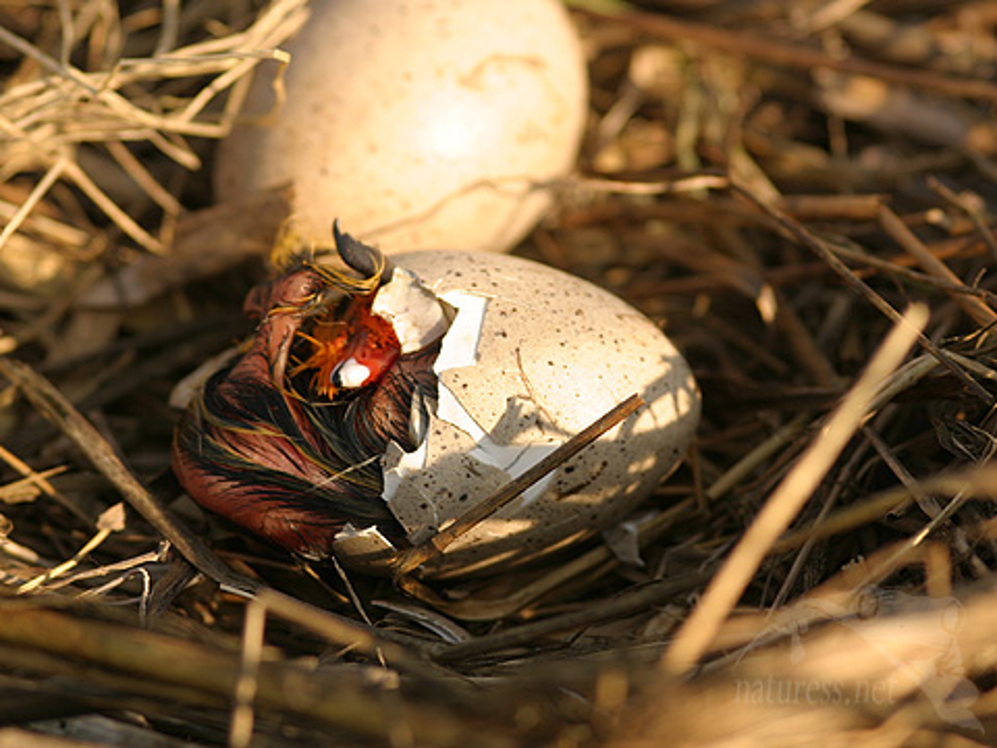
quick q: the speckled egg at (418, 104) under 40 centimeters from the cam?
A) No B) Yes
B
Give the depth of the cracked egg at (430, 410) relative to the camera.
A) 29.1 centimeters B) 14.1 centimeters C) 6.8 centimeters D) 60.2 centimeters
B
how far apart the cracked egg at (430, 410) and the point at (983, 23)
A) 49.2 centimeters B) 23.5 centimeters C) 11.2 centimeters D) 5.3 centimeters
C
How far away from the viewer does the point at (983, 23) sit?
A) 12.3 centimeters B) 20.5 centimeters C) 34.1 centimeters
B
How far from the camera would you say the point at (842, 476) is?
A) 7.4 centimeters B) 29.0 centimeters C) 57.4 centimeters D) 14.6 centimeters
D
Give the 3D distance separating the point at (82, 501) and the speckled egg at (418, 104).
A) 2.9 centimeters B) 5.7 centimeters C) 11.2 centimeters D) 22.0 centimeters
B
